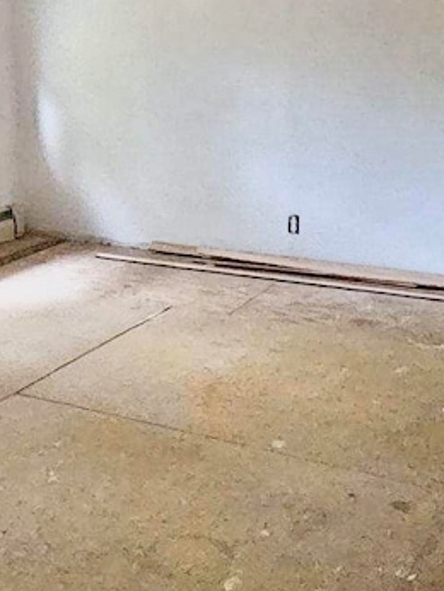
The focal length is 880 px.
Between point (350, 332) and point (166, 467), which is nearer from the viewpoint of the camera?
point (166, 467)

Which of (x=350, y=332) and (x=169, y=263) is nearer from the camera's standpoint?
(x=350, y=332)

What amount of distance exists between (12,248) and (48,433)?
2.89 metres

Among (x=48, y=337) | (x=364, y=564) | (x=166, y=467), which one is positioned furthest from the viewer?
(x=48, y=337)

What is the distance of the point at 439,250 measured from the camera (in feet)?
16.4

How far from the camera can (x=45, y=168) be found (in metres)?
6.25

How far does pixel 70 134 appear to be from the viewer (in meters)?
6.08

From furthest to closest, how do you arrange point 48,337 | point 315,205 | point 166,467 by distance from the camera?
point 315,205 → point 48,337 → point 166,467

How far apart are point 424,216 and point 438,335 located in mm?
896

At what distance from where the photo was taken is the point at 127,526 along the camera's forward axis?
2800 millimetres

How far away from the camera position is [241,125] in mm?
5416

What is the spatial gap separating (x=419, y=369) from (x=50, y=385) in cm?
161

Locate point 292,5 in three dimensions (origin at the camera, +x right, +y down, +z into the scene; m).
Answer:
(0.42, -1.71, 5.05)

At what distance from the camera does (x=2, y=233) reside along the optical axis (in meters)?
6.24

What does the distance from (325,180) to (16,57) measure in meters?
2.51

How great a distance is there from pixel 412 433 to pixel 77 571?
4.62 ft

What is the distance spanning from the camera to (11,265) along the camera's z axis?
226 inches

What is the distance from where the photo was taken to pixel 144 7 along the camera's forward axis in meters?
5.56

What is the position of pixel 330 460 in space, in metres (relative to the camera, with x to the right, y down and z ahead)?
(0.38, 0.57, 3.21)

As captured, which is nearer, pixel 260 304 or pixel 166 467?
pixel 166 467

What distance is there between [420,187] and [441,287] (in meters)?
0.57

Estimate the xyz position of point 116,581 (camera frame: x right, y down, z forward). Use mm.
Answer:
(-297, 787, 2546)

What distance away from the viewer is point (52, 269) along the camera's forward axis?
5632 mm
